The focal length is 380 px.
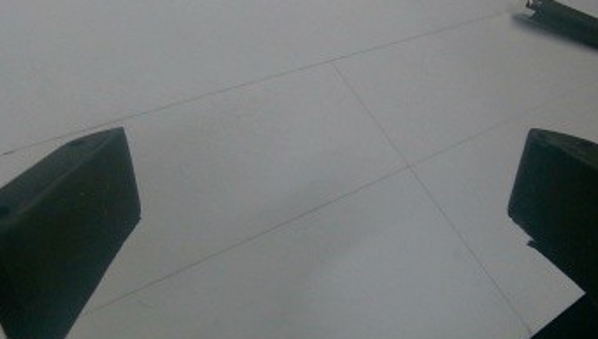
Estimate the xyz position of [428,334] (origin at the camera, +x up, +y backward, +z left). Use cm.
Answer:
(-7.9, -18.0, -6.2)

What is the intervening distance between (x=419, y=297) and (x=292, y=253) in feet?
0.220

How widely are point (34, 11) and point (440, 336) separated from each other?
11.79 inches

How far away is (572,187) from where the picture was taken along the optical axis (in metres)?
0.067

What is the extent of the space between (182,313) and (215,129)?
101 millimetres

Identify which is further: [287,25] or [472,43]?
[472,43]

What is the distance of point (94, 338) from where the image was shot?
15.2 cm

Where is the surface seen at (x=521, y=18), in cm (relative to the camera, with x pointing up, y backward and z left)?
(13.2, -33.4, -19.5)

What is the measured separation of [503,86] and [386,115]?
106mm

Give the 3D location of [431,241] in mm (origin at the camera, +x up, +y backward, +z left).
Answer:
(-39, -206, -72)

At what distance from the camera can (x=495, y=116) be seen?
0.265 metres

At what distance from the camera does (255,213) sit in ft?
0.639

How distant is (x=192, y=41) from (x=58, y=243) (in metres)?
0.211

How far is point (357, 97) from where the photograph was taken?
9.88 inches

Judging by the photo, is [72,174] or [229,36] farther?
[229,36]

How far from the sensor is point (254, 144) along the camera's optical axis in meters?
0.216

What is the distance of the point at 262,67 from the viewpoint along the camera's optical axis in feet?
0.817

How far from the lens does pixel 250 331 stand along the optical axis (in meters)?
0.165

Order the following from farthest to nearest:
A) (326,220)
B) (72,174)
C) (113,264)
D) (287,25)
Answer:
(287,25) → (326,220) → (113,264) → (72,174)

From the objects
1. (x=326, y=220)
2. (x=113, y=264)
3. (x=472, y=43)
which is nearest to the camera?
(x=113, y=264)

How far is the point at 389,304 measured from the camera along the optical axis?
18.4 cm

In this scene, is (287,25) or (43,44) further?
(287,25)

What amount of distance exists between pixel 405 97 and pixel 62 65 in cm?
21.3
